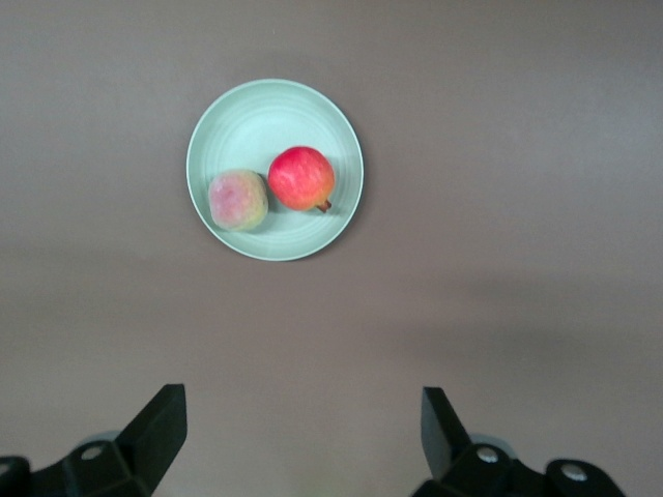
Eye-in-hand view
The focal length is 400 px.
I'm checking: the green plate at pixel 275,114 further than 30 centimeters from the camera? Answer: Yes
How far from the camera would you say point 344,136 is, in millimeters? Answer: 510 millimeters
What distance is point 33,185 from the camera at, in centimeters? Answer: 55.2 centimeters
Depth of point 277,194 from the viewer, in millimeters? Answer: 477 millimeters
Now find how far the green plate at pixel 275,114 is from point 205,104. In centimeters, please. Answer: 9.4 centimeters
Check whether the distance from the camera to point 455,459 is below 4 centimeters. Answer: No
